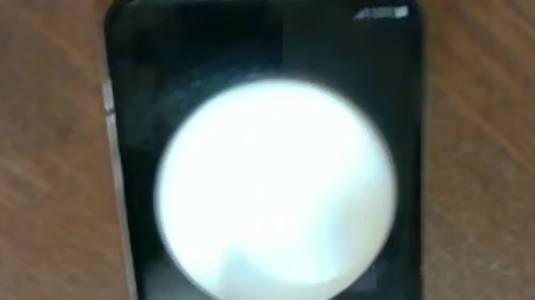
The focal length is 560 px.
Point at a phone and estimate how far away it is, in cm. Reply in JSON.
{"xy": [266, 79], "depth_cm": 12.6}
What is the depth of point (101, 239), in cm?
13.7
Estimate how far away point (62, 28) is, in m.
0.125
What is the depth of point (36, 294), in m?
0.137
